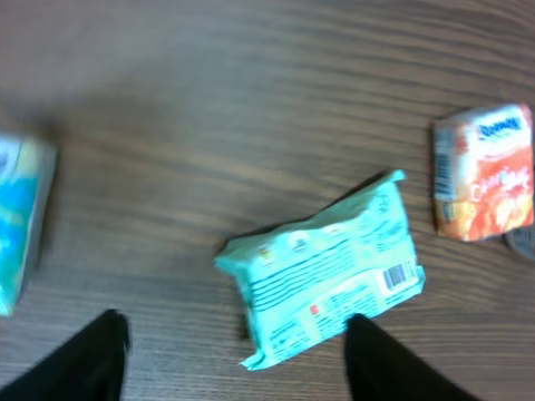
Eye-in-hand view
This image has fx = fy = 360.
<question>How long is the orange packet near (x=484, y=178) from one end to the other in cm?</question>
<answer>7.7 cm.</answer>
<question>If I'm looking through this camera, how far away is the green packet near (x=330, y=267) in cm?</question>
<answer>19.1 cm.</answer>
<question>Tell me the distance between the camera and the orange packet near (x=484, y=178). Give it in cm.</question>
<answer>20.7 cm.</answer>
